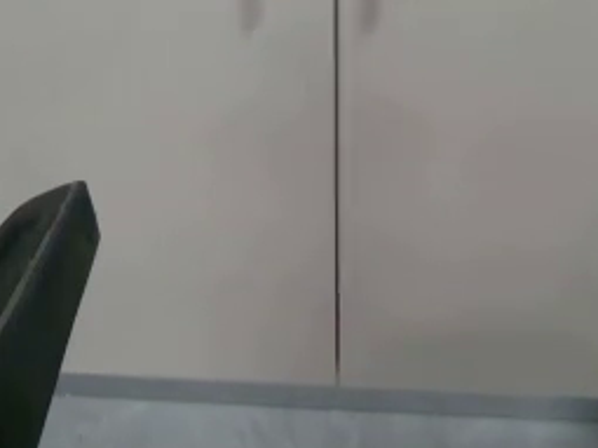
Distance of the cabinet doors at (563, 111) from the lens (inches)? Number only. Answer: 21.2
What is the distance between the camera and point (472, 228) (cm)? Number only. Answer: 61.8
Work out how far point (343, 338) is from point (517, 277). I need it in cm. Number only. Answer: 17.5
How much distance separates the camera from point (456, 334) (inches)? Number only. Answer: 27.7
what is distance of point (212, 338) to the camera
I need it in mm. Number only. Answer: 739
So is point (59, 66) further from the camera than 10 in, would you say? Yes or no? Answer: yes
